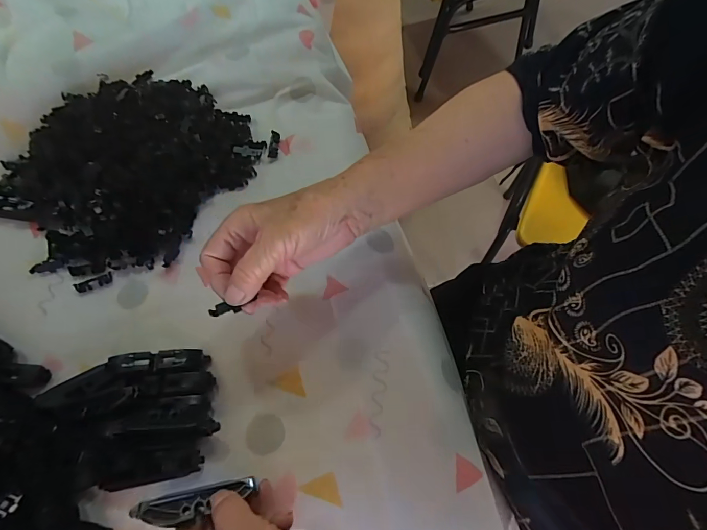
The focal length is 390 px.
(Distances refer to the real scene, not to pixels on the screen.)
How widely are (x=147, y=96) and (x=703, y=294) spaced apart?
519 mm

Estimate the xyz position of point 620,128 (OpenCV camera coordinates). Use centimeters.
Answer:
(18.2, -9.3, 26.4)

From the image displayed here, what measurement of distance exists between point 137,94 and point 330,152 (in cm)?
22.5

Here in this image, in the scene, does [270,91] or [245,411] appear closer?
[245,411]

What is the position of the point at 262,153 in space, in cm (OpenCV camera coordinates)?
(-10.5, -12.8, 44.5)

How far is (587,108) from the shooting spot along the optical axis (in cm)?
27.5

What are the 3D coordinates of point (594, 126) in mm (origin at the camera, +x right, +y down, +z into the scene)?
(172, -98, 276)

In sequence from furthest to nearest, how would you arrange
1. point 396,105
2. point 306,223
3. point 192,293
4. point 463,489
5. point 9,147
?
point 396,105 > point 9,147 > point 192,293 > point 463,489 > point 306,223

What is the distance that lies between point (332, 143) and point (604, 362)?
0.342 m

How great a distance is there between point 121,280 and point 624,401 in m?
0.431

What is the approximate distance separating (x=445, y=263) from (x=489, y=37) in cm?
66.1

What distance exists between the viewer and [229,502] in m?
0.260

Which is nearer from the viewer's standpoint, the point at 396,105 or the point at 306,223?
the point at 306,223

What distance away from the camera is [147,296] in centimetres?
38.2

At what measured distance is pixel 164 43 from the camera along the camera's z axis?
0.508m

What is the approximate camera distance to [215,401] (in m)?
0.341

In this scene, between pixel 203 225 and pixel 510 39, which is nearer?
pixel 203 225

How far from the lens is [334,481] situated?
31.2cm

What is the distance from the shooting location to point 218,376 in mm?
350

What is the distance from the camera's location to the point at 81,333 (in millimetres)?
370

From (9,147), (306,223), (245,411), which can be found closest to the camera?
(306,223)

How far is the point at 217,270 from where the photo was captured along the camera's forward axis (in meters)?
0.288

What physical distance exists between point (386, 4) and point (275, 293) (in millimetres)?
868
